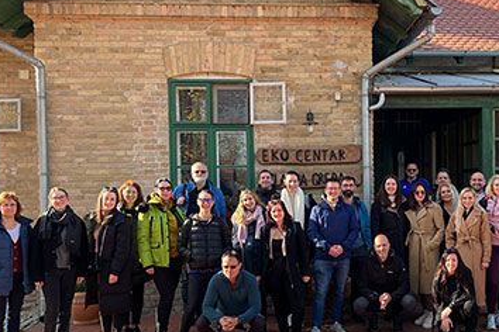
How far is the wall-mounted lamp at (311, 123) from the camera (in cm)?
895.3
